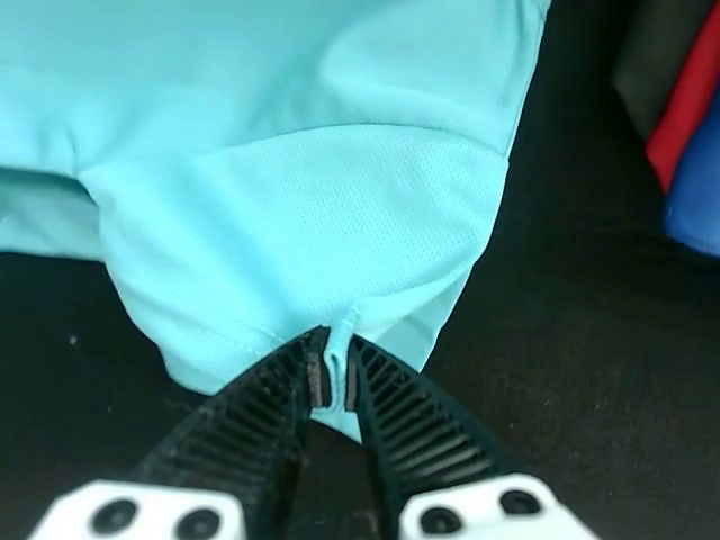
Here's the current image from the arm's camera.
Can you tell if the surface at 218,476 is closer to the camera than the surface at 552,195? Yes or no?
yes
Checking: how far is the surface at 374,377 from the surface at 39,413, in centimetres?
20.7
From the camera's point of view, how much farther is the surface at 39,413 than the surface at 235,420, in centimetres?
14.5
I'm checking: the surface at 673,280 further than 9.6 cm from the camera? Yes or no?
yes
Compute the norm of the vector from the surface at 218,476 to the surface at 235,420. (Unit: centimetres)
1.3
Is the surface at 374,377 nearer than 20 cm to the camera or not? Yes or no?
yes
